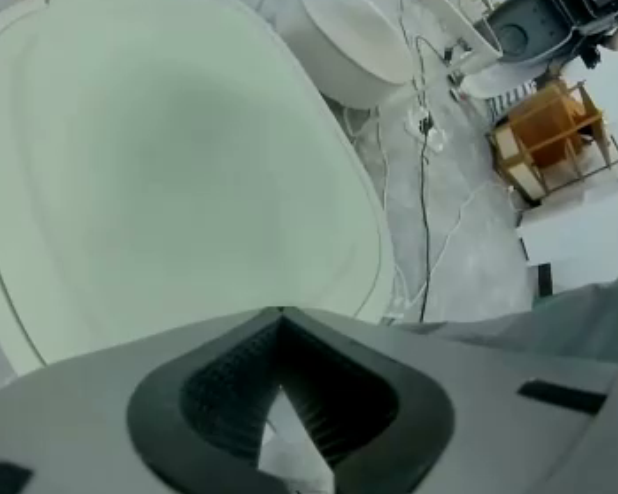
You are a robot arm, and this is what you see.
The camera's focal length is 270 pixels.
In camera coordinates, the spot at (383, 94) has a depth of 661 mm.
In camera coordinates, the spot at (432, 128) has a depth of 1001 mm.
In camera coordinates, the spot at (355, 146) has a depth of 764 mm.
In camera coordinates, the spot at (509, 300) has a depth of 1238 mm.
In camera coordinates, the spot at (404, 13) has a depth of 1356 mm.
In camera coordinates, the spot at (392, 317) has a depth of 737 mm.
